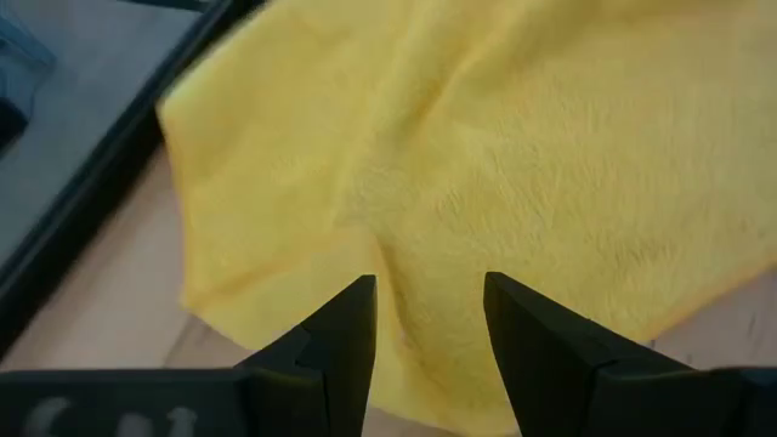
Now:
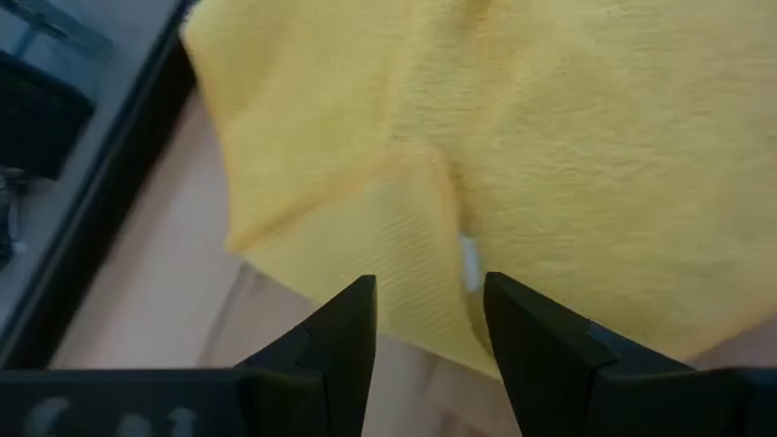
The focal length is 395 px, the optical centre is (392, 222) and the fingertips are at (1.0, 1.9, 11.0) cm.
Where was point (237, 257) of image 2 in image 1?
[184, 314]
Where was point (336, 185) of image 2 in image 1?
[287, 256]
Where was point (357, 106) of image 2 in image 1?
[309, 189]
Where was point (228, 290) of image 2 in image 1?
[174, 341]
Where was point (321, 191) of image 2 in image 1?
[273, 259]
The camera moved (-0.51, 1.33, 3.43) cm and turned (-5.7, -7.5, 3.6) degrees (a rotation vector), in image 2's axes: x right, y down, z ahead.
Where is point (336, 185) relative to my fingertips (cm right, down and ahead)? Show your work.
Same point in image 1: (287, 256)
Lens distortion: small
Corrected for the turn = (287, 256) rotated by (5.7, 7.5, -3.6) degrees = (342, 221)
Parallax in y = 221 − 185 = 36 px
Pixels from centre = 221 − 222 = -1 px
Depth = (focal length × move down − pixels from centre × move ahead) / parallax = (395 × 1.33 − (-1) × 3.43) / 36 = (525.35 − (-3.43)) / 36 = 528.78 / 36 = 14.7 cm
Right of the camera = (x − centre x) × depth / focal length = (336 − 392) × 14.7 / 395 = -2.1 cm
Down from the camera = (y − centre y) × depth / focal length = (185 − 222) × 14.7 / 395 = -1.4 cm
Offset = (right, down, depth) − fingertips = (-2.1, -1.4, 14.7) − (1.0, 1.9, 11.0) = (-3.1, -3.3, 3.7) cm
Between the fingers? no
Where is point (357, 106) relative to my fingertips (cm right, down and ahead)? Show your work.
Same point in image 1: (309, 189)
Lens distortion: small
Corrected for the turn = (309, 189) rotated by (5.7, 7.5, -3.6) degrees = (358, 154)
Parallax in y = 154 − 106 = 48 px
Pixels from centre = 154 − 222 = -68 px
Depth = (focal length × move down − pixels from centre × move ahead) / parallax = (395 × 1.33 − (-68) × 3.43) / 48 = (525.35 − (-233.24)) / 48 = 758.59 / 48 = 15.8 cm
Right of the camera = (x − centre x) × depth / focal length = (357 − 392) × 15.8 / 395 = -1.4 cm
Down from the camera = (y − centre y) × depth / focal length = (106 − 222) × 15.8 / 395 = -4.6 cm
Offset = (right, down, depth) − fingertips = (-1.4, -4.6, 15.8) − (1.0, 1.9, 11.0) = (-2.4, -6.5, 4.8) cm
Between the fingers? no
